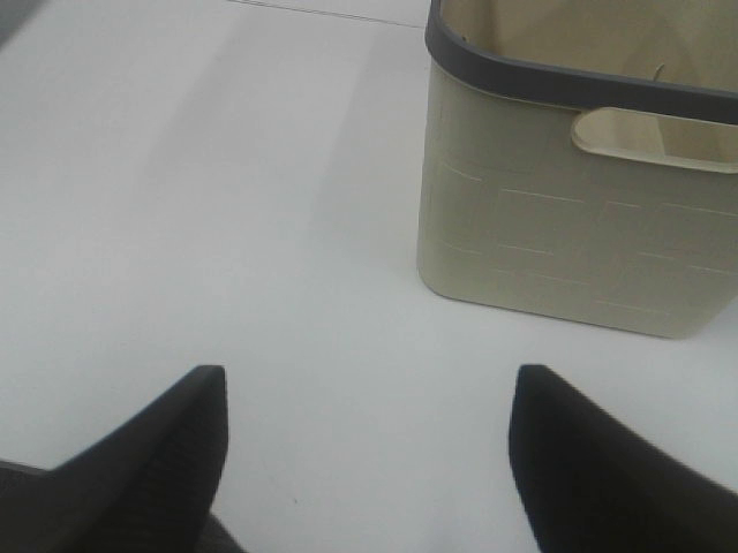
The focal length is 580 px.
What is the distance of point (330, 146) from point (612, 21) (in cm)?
26.3

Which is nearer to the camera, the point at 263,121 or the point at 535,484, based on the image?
the point at 535,484

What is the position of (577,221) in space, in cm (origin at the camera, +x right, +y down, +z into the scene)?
(11.3, -1.9, 31.6)

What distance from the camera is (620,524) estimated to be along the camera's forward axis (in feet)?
0.25

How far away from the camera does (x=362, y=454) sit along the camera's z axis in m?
0.34

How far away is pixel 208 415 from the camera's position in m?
0.10

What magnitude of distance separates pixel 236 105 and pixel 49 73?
18.8 centimetres

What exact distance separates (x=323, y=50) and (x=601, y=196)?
0.39m

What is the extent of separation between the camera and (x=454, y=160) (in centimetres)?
30.2

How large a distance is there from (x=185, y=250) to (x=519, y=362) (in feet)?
0.83

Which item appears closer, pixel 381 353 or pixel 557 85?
pixel 557 85

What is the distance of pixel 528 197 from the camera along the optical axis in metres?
0.31

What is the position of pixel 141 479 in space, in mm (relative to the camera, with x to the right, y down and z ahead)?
(-30, 30, 78)

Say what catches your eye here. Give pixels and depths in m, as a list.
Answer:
- beige basket (577, 219): 0.314 m

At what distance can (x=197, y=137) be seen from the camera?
0.51 metres

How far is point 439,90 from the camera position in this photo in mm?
285

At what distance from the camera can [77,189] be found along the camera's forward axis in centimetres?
46.6

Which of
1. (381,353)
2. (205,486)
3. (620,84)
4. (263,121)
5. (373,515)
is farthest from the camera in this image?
(263,121)
